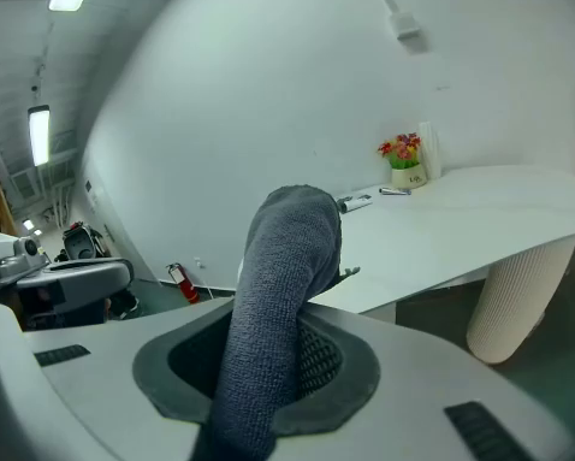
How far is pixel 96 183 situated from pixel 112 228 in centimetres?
77.8

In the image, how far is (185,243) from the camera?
4.797 feet

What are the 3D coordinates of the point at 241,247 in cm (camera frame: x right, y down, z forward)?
(-31.7, 12.0, 123.2)

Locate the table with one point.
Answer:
(475, 222)

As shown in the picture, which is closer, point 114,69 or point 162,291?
point 114,69

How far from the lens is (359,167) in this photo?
29.22 inches

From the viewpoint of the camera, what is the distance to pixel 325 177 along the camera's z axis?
0.809 m

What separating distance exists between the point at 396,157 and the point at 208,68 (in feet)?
3.152

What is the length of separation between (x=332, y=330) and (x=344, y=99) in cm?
80.4

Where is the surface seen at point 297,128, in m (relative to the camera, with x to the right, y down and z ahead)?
(0.055, -0.444, 0.728)

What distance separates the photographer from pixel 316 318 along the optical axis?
3.31 inches

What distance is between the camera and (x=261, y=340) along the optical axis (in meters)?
0.075

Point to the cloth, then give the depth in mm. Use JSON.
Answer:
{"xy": [274, 317], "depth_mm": 76}

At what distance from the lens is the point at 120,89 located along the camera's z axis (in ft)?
2.714

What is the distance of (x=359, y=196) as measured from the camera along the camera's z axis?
71.8 centimetres

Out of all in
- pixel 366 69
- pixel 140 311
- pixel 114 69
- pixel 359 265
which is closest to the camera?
pixel 359 265

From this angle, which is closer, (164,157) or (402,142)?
(402,142)

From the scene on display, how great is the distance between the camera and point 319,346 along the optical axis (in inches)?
2.86

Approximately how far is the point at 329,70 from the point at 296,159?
40.4 cm
